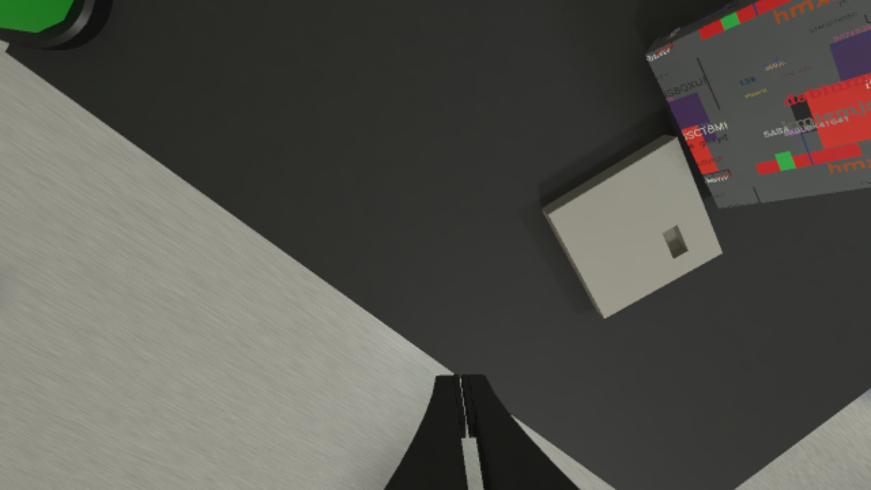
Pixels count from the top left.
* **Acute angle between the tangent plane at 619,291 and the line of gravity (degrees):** 90 degrees
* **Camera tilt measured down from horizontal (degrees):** 70 degrees
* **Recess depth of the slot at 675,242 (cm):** 1 cm
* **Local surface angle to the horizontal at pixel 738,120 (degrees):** 51 degrees
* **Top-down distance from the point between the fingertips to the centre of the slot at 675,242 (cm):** 21 cm
